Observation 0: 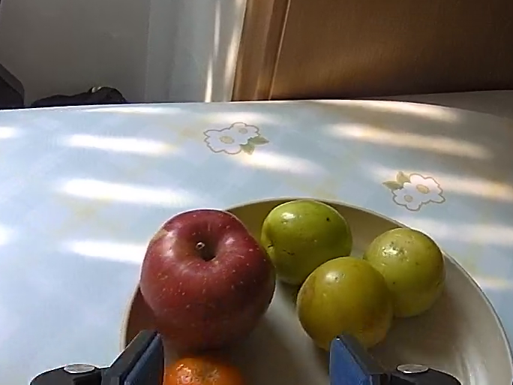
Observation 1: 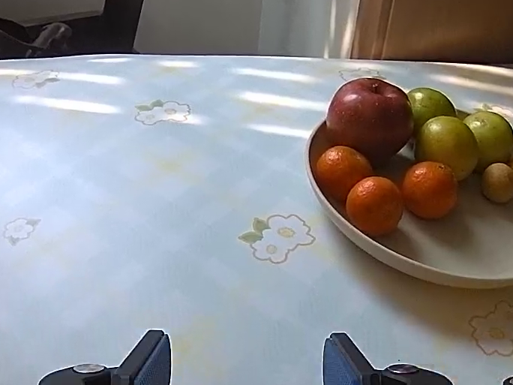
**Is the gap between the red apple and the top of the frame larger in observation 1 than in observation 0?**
No.

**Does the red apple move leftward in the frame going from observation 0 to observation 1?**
No.

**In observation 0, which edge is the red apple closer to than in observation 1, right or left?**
Left.

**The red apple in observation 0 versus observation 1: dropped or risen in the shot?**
Dropped.

